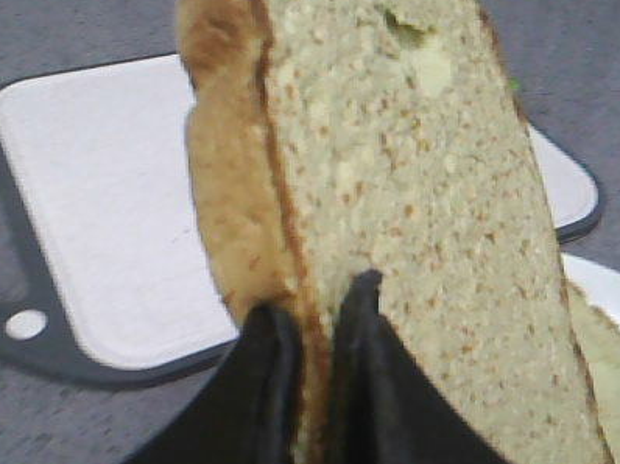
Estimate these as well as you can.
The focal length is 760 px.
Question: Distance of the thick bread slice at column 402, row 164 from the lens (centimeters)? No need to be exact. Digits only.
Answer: 14

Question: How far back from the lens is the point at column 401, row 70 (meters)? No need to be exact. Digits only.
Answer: 0.15

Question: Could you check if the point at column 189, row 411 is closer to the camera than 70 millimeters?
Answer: No

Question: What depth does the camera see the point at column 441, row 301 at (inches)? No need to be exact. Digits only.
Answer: 6

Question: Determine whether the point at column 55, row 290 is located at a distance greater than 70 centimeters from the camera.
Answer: No

